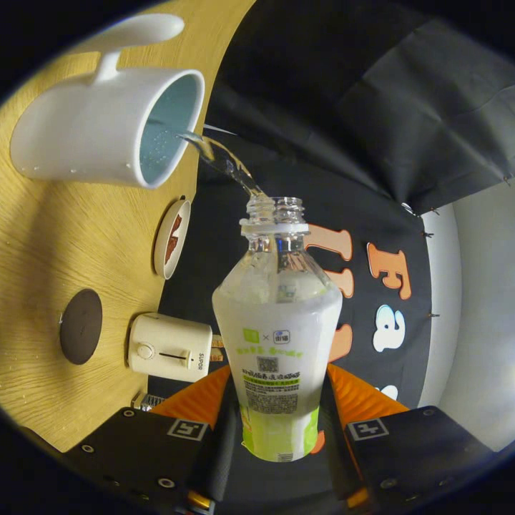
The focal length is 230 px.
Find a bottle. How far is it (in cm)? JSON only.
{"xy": [276, 299], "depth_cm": 8.0}
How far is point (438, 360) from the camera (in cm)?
162.6
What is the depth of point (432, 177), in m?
1.065
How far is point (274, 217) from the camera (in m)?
0.090
